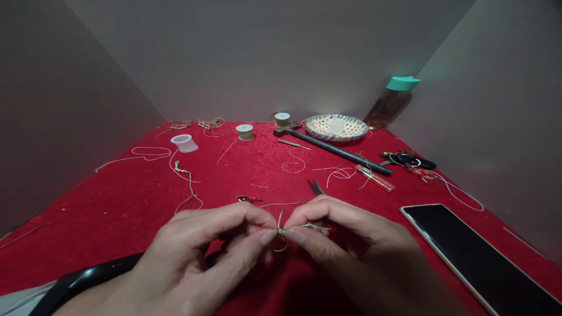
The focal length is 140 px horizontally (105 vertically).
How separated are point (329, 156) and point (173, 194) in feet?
1.193

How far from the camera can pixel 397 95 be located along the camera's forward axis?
391 mm

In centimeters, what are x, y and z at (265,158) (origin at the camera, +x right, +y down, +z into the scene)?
(-2.2, 0.2, 35.2)

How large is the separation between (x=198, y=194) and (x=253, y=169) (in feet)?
0.414

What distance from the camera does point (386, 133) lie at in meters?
0.438

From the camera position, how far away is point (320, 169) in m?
0.318

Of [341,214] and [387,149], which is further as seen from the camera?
[387,149]

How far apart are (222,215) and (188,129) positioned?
497 millimetres

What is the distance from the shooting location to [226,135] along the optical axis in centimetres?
44.6

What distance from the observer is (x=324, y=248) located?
0.299 feet

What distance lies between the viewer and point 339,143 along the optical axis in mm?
396

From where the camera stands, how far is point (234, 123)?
500 mm

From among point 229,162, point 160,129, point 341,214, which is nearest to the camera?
point 341,214

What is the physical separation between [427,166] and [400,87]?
26.3 centimetres

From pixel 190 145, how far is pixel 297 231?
0.389 m

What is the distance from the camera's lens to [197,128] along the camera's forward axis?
483mm

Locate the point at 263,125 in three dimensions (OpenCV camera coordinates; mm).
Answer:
(-38, -152, 488)

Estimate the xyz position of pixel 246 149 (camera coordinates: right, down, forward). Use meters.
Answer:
(-0.077, -0.028, 0.379)

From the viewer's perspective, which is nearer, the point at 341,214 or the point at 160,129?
the point at 341,214

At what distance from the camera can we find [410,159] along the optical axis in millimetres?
332

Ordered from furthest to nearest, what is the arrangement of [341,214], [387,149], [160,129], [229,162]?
[160,129]
[387,149]
[229,162]
[341,214]

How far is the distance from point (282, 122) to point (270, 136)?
84 mm
